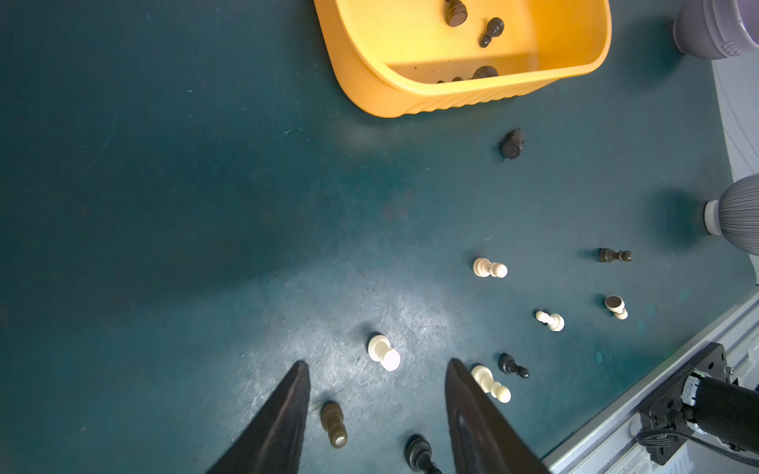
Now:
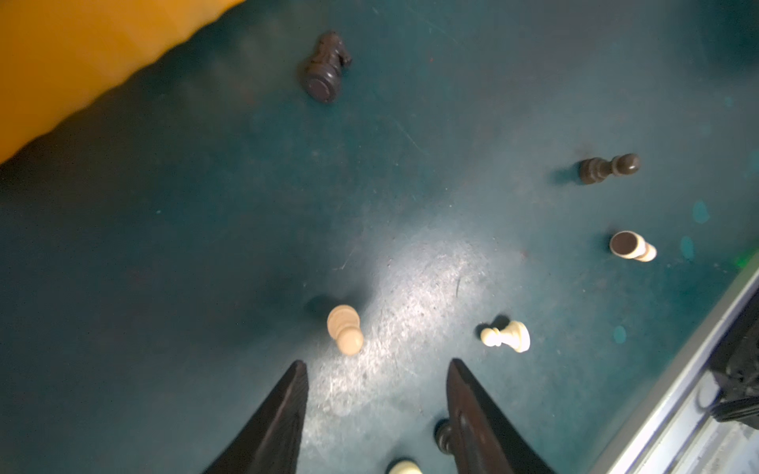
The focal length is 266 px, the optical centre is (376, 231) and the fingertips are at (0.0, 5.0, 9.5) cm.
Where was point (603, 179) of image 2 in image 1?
[611, 261]
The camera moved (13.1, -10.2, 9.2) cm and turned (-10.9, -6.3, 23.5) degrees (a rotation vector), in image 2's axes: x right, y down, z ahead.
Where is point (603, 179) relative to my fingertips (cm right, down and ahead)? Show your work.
In image 1: (611, 261)
Lens distortion: small, but non-square pixels can throw off triangulation
Depth ≈ 16.3 cm
Right of the camera ≈ 14.0 cm
Down from the camera ≈ -2.9 cm
From the fingertips = (right, down, depth) - fingertips = (14.0, -2.9, 16.3) - (0.0, 5.0, 9.5) = (14.0, -7.9, 6.8) cm
If I closed now, would that point be between the fingertips? no
